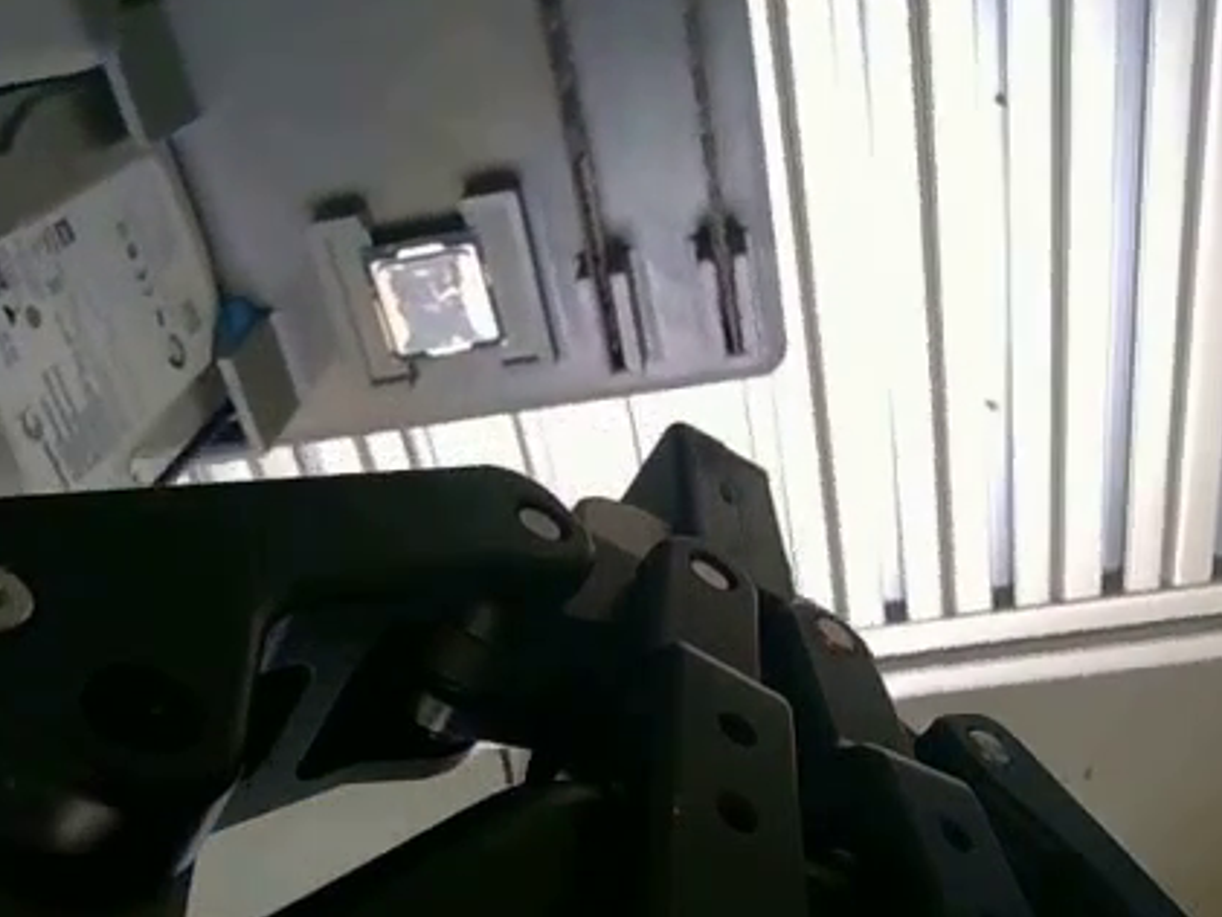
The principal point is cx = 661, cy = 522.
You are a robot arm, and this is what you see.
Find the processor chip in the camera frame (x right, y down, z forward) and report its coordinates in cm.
(-7.0, -7.3, 34.4)

